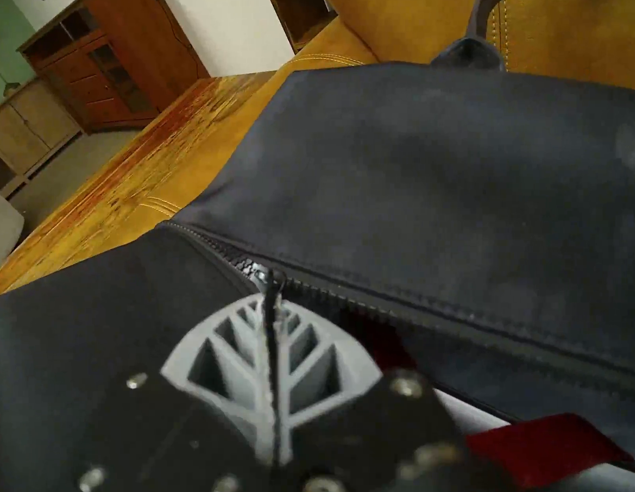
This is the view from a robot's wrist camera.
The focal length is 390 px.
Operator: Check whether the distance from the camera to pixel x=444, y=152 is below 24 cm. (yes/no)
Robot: yes
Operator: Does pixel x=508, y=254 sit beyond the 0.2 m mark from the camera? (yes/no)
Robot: no
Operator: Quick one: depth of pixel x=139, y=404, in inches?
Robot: 2.6 in, roughly.
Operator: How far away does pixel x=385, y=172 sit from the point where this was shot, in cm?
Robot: Close to 12.5 cm.
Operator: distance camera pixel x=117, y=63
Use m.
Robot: Approximately 2.116 m.
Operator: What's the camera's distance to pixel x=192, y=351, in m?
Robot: Looks like 0.085 m.
